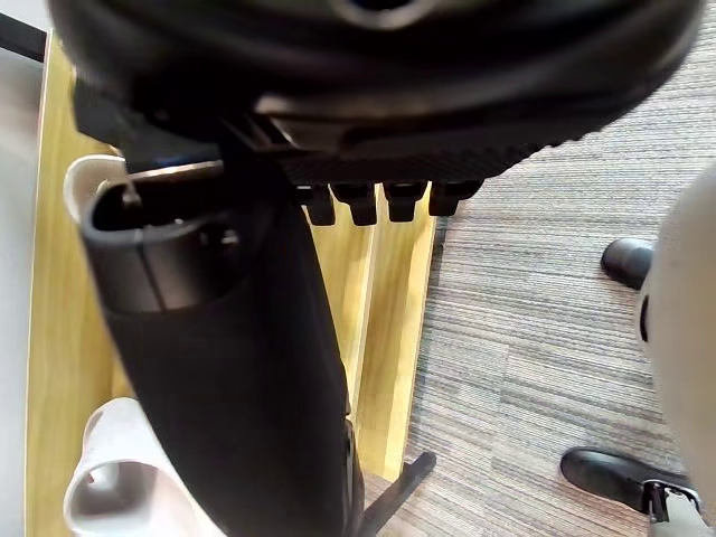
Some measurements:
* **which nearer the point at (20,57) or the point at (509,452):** point at (20,57)
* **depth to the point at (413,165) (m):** 0.068
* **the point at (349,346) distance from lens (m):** 0.399
